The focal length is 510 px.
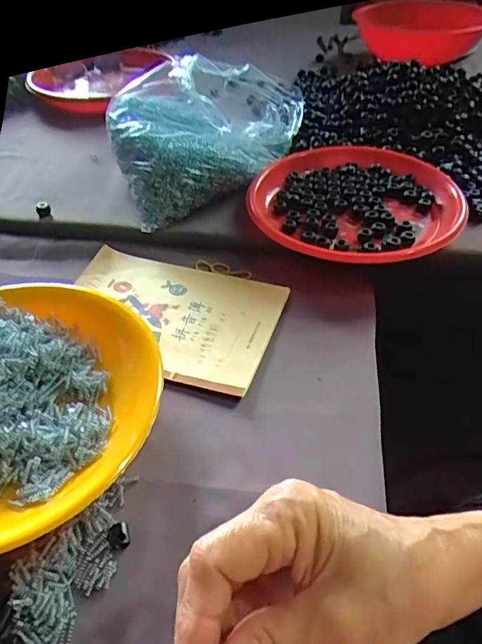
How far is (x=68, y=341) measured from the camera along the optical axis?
1.453ft

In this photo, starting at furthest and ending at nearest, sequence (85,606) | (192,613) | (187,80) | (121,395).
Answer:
1. (187,80)
2. (121,395)
3. (85,606)
4. (192,613)

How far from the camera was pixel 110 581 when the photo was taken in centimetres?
31.1

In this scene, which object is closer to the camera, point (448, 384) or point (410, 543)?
point (410, 543)

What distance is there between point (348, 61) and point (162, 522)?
0.956 m

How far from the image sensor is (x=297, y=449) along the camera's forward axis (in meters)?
0.382

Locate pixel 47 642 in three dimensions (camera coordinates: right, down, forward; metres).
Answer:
(-0.109, 0.180, 0.286)

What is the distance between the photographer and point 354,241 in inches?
20.70

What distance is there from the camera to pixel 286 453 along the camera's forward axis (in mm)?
379

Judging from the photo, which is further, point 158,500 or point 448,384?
point 448,384

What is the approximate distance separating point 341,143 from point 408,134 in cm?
9.2

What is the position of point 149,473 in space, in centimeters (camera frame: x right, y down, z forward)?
(-6.5, 10.8, 36.4)

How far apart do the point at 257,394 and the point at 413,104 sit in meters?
0.500

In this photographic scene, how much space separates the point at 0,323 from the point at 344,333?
0.301 metres

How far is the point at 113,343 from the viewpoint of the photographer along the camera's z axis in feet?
1.410

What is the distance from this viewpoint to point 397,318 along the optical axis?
636 mm

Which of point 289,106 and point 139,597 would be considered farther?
point 289,106

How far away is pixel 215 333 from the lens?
1.534ft

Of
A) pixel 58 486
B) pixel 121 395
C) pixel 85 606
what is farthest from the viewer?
pixel 121 395

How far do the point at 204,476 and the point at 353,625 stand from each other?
0.198 meters

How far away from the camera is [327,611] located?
0.590 ft

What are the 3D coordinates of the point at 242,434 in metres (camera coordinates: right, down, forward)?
(0.001, 0.086, 0.391)

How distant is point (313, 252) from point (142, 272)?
18.0 centimetres
